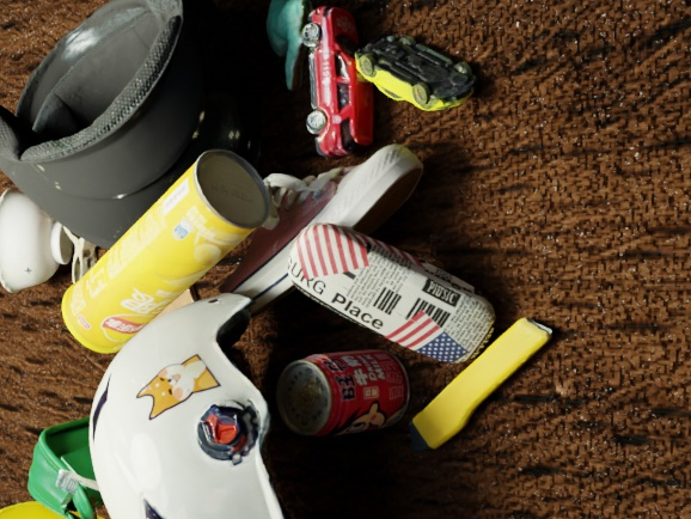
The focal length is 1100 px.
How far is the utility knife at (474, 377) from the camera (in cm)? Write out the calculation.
Edges: (540, 323), (415, 448)
Actual size across the line of sight: about 13.4 cm
Size in pixels = sqrt((540 - 415)^2 + (448 - 323)^2) = 177 px
Distance = focal length * actual size / size in pixels = 1100 * 13.4 / 177 = 83.3 cm
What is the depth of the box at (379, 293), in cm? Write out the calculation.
Edges: (294, 242), (489, 338)
Actual size across the line of sight: about 16.4 cm
Size in pixels = sqrt((489 - 294)^2 + (338 - 242)^2) = 217 px
Distance = focal length * actual size / size in pixels = 1100 * 16.4 / 217 = 83.1 cm
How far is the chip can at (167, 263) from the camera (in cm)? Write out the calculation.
Edges: (254, 167), (79, 342)
Actual size across the line of sight: about 20.1 cm
Size in pixels = sqrt((254 - 79)^2 + (342 - 167)^2) = 247 px
Distance = focal length * actual size / size in pixels = 1100 * 20.1 / 247 = 89.5 cm
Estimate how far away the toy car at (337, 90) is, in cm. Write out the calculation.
Edges: (332, 6), (342, 156)
Actual size across the line of sight: about 12.2 cm
Size in pixels = sqrt((342 - 332)^2 + (156 - 6)^2) = 150 px
Distance = focal length * actual size / size in pixels = 1100 * 12.2 / 150 = 89.5 cm
